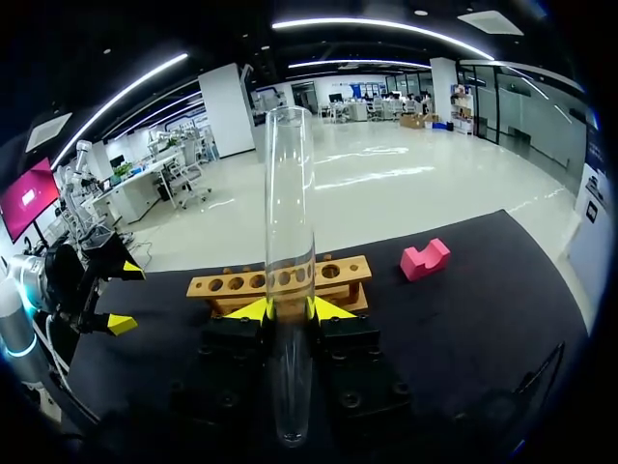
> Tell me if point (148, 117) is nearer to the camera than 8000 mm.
yes
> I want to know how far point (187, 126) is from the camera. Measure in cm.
Depth: 468.1 cm.
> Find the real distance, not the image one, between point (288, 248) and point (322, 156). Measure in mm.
They're about 3630 mm apart.
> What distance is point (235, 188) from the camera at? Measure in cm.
Depth: 300.1 cm.
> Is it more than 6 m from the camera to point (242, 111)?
no
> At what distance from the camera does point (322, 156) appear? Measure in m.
I'd estimate 3.471 m.
